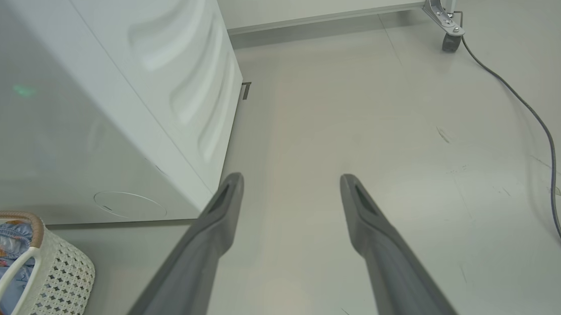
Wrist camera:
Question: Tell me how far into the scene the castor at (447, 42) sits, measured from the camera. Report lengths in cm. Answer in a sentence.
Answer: The camera sees the castor at (447, 42) at a depth of 69.3 cm.

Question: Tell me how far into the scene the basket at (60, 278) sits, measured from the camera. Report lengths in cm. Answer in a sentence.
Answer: The camera sees the basket at (60, 278) at a depth of 34.5 cm.

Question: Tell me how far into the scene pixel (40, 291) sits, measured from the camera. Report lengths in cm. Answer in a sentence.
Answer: The camera sees pixel (40, 291) at a depth of 31.0 cm.

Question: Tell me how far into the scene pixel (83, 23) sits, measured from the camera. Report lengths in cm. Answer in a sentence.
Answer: The camera sees pixel (83, 23) at a depth of 22.9 cm.

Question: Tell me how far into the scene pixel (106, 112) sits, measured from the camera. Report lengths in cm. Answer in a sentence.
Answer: The camera sees pixel (106, 112) at a depth of 25.5 cm.

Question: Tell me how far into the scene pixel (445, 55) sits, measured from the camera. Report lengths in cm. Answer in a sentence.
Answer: The camera sees pixel (445, 55) at a depth of 70.7 cm.

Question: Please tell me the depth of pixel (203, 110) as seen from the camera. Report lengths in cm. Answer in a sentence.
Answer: The camera's distance to pixel (203, 110) comes out to 46.3 cm.

